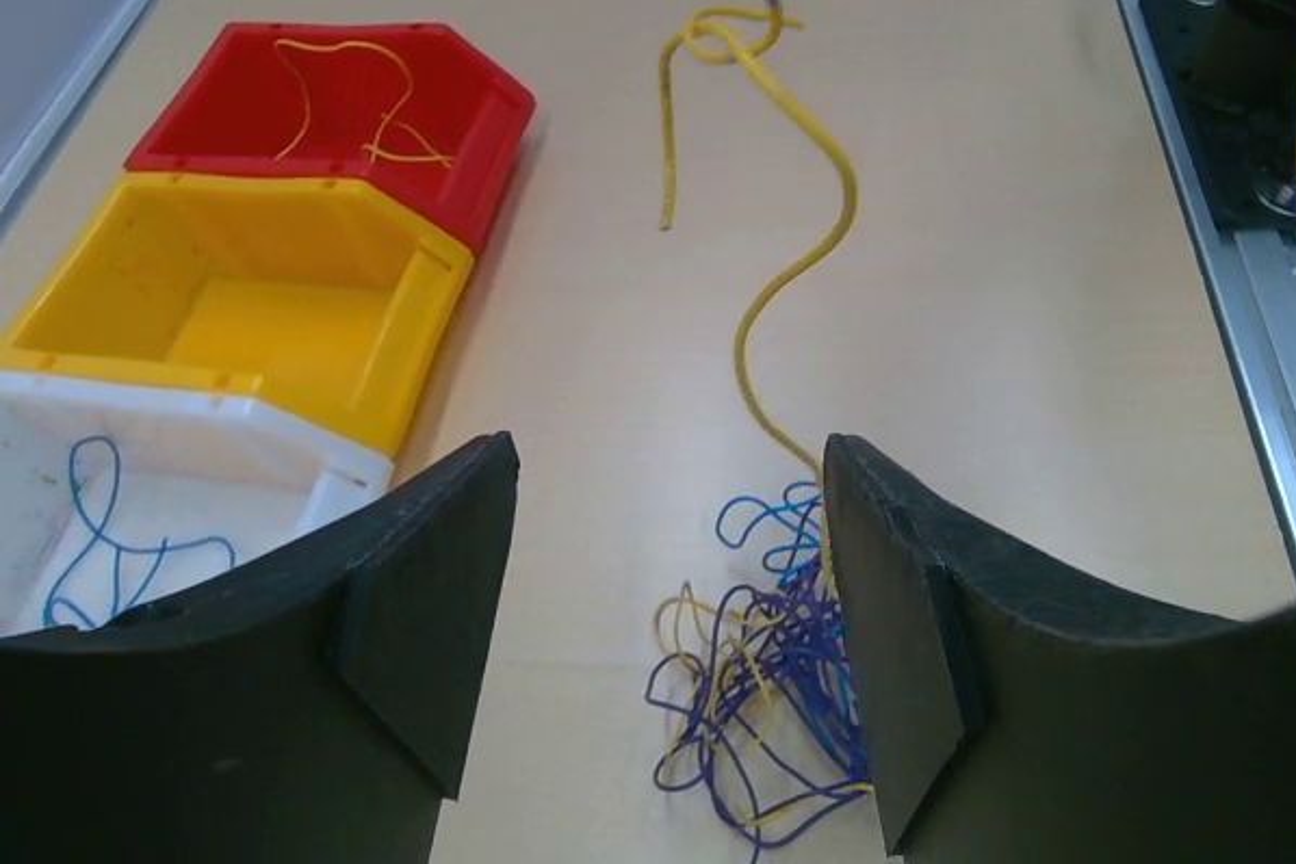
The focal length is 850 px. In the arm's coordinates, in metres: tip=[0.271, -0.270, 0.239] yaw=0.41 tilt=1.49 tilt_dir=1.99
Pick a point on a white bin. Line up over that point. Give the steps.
White bin: at (232, 468)
Spot straight below the gripper: (761, 714)
Offset right in the picture ≈ -0.236 m
Offset up in the picture ≈ 0.107 m
Picture right, in the arm's axes = (cos(yaw), sin(yaw)) = (cos(0.41), sin(0.41)) = (0.917, 0.399)
Picture up, in the arm's axes = (-sin(yaw), cos(yaw)) = (-0.399, 0.917)
Move = offset right × picture right + offset up × picture up = -0.236 × (0.917, 0.399) + 0.107 × (-0.399, 0.917) = (-0.259, 0.004) m
New position = tip + move = (0.271, -0.270) + (-0.259, 0.004) = (0.012, -0.266) m
Distance to move = √((-0.259)² + 0.004²) = 0.259 m
Lined up to begin with (within 0.02 m)? 0.259 ≥ 0.02, so no
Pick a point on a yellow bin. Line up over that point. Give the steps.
Yellow bin: at (300, 295)
Spot straight below the gripper: (761, 714)
Offset right in the picture ≈ -0.244 m
Offset up in the picture ≈ 0.222 m
Picture right, in the arm's axes = (cos(yaw), sin(yaw)) = (cos(0.41), sin(0.41)) = (0.917, 0.399)
Picture up, in the arm's axes = (-sin(yaw), cos(yaw)) = (-0.399, 0.917)
Move = offset right × picture right + offset up × picture up = -0.244 × (0.917, 0.399) + 0.222 × (-0.399, 0.917) = (-0.312, 0.106) m
New position = tip + move = (0.271, -0.270) + (-0.312, 0.106) = (-0.041, -0.164) m
Distance to move = √((-0.312)² + 0.106²) = 0.330 m
Lined up to begin with (within 0.02 m)? 0.330 ≥ 0.02, so no
